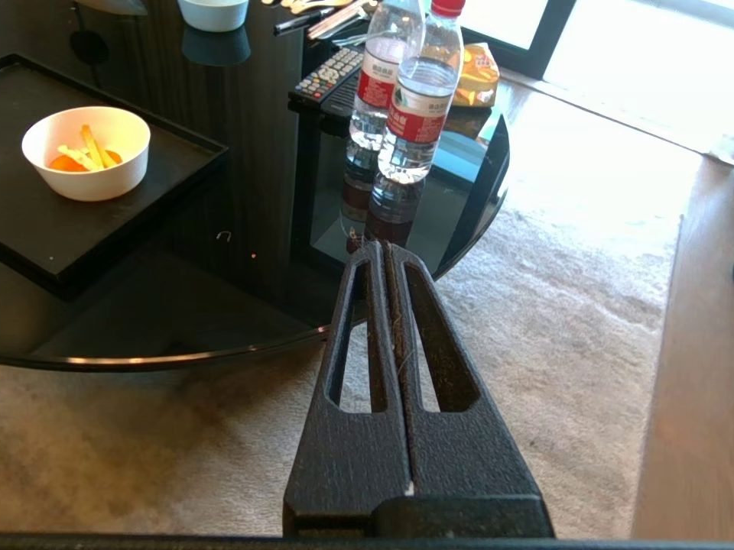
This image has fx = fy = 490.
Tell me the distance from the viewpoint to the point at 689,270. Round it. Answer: That's 130 centimetres.
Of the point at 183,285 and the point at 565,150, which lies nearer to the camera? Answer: The nearer one is the point at 183,285.
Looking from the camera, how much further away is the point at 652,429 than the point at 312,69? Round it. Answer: That's about 20 centimetres.
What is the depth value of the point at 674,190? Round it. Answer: Maybe 153 centimetres.
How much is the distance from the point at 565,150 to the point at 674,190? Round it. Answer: Close to 35 centimetres.
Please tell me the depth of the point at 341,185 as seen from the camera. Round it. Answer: 59 centimetres.
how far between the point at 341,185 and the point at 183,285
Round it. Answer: Roughly 23 centimetres in a straight line.
